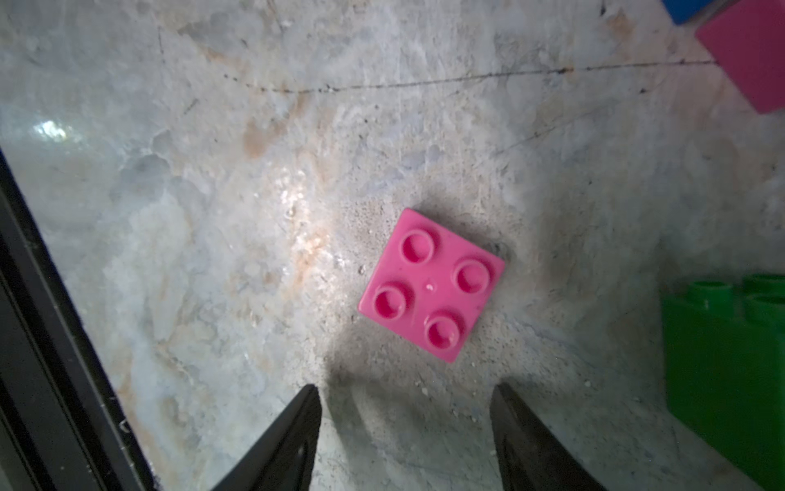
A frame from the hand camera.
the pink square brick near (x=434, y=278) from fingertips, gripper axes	1.0 cm right, 4.1 cm up, 0.8 cm forward
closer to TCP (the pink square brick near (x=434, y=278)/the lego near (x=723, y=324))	The pink square brick
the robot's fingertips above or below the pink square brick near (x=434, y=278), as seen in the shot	Below
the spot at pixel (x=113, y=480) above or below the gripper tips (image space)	Below
